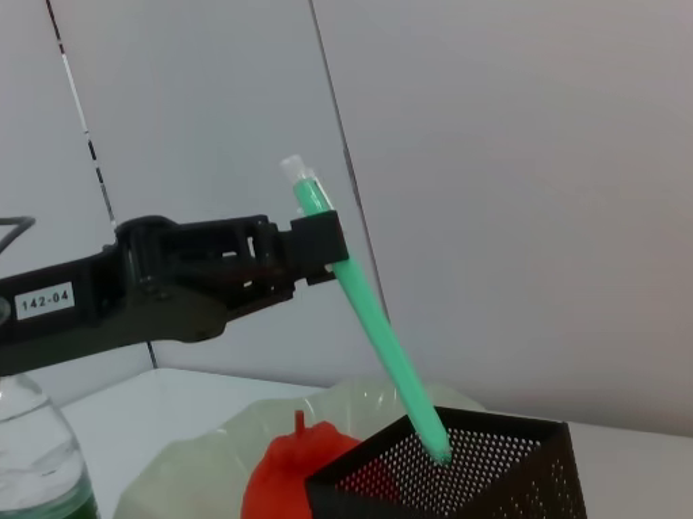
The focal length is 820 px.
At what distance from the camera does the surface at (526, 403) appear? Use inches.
24.3 in
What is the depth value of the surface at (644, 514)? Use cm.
44.2 cm
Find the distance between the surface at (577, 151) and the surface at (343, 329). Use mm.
295 mm
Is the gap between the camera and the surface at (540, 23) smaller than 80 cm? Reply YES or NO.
YES
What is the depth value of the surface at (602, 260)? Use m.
0.536 m
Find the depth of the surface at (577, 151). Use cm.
52.5 cm
